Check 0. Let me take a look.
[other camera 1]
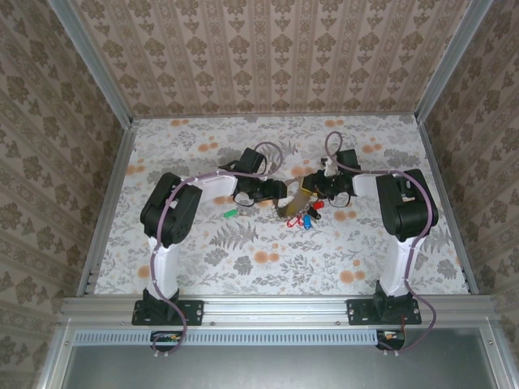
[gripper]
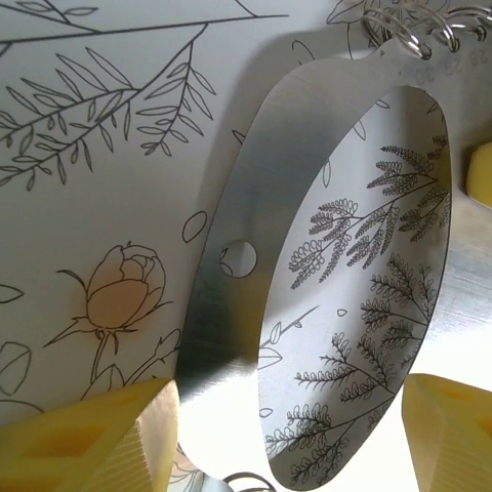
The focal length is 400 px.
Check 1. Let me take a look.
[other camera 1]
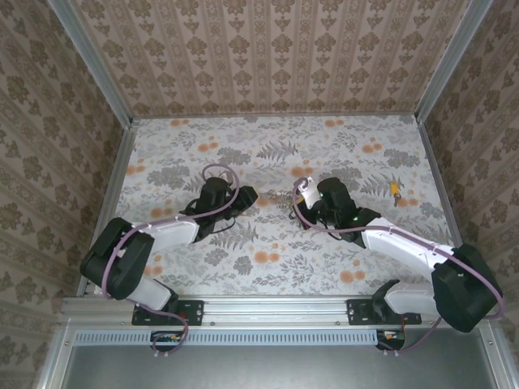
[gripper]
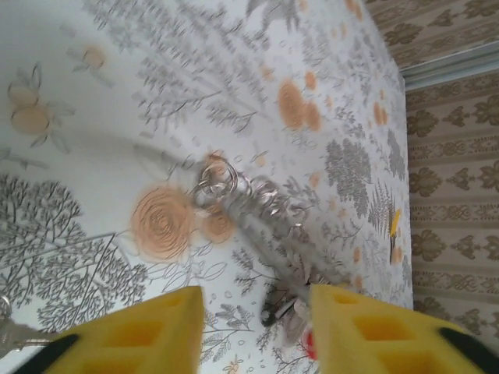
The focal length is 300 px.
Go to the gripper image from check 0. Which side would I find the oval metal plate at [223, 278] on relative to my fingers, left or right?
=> Left
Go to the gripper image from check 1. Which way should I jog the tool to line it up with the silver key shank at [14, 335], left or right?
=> Left
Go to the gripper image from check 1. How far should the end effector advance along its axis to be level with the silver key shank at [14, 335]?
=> 0.7cm
